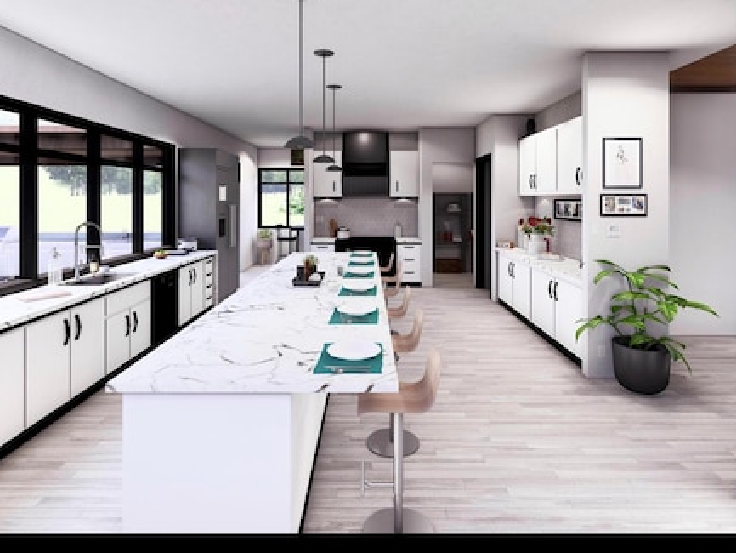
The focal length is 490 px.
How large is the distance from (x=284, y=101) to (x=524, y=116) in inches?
137

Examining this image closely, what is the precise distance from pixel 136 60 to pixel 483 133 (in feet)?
17.2

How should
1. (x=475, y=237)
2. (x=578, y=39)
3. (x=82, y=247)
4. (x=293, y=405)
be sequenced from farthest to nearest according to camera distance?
(x=475, y=237)
(x=82, y=247)
(x=578, y=39)
(x=293, y=405)

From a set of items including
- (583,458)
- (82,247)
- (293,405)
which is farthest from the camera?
(82,247)

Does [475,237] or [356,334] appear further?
[475,237]

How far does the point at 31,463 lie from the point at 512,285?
17.8 ft

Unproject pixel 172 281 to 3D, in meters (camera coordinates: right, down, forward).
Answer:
(-2.14, 0.04, 5.42)

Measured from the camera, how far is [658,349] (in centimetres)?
390

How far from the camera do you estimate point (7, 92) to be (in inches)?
135

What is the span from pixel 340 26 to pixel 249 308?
6.93ft

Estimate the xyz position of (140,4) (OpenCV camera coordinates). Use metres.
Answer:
(-1.44, -1.72, 2.98)

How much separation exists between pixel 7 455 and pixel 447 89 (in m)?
4.97

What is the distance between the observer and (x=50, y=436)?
10.4ft

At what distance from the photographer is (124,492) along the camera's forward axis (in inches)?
71.1

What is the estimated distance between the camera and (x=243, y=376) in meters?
1.78

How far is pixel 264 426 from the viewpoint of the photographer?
180 cm

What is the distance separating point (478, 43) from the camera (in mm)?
3792

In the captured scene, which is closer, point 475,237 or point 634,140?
point 634,140

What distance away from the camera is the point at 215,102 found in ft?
20.3

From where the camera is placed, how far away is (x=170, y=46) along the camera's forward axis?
387 cm

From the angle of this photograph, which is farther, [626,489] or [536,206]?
[536,206]

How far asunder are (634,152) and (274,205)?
8.88 metres

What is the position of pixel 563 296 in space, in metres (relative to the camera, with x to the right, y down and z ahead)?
(1.88, 0.18, 4.81)
